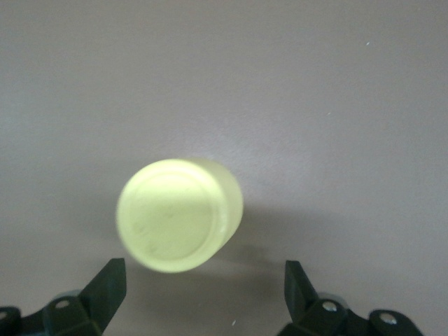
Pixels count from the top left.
Query: width check, the yellow cup vs 9 cm: is it wider
(Y/N)
Result: N
